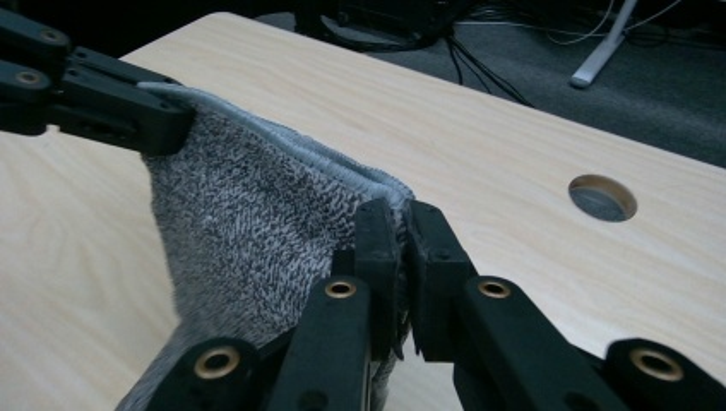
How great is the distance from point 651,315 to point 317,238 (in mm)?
245

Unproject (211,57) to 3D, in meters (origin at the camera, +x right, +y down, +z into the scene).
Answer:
(-0.186, -0.182, 0.457)

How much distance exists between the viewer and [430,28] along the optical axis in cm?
167.2

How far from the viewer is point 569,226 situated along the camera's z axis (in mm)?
278

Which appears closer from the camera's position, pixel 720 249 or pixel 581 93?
pixel 720 249

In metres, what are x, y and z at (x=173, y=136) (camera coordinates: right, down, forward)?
(-0.064, -0.023, 0.126)

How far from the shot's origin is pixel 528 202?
0.29m

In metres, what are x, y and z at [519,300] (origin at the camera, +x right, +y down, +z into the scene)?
(0.028, 0.017, 0.066)

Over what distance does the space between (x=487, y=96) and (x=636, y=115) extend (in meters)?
1.34

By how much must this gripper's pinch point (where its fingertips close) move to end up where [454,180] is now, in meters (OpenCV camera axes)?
(0.068, -0.027, 0.199)

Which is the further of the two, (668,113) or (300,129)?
(668,113)

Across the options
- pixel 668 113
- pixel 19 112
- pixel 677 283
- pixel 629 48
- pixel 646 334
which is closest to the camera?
pixel 19 112

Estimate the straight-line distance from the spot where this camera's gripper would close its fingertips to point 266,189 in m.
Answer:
0.04

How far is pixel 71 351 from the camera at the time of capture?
23.4 cm

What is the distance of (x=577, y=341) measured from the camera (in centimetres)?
22.4

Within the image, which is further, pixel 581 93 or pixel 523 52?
pixel 523 52

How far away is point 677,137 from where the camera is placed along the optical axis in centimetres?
128.4

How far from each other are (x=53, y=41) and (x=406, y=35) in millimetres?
1788

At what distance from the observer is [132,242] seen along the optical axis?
28.6 centimetres

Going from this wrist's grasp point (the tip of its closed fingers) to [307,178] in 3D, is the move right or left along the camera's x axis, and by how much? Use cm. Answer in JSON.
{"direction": "left", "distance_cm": 2.3}

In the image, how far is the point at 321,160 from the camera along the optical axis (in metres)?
0.10

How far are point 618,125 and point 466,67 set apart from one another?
2.051ft

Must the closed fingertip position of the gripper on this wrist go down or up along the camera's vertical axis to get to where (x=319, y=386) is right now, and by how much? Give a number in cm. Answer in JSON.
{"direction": "down", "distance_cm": 1.7}

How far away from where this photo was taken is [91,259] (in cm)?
27.7

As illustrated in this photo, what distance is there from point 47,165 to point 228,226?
0.35 m

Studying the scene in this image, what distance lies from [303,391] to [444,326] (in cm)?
3.7

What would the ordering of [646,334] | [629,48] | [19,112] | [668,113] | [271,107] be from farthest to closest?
[629,48] → [668,113] → [271,107] → [646,334] → [19,112]
